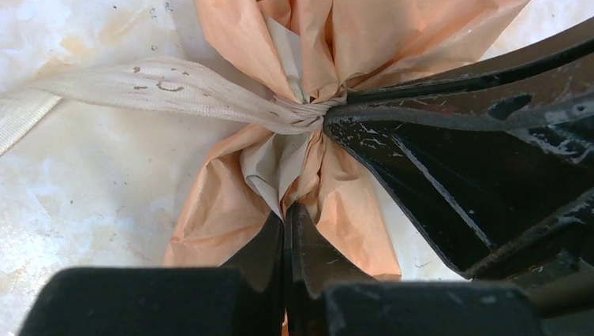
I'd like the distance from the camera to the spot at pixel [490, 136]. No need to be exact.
roughly 89 millimeters
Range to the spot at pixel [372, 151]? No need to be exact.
roughly 132 millimeters
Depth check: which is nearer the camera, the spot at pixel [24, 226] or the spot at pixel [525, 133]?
the spot at pixel [525, 133]
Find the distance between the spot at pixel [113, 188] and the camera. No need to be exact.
roughly 147 millimeters
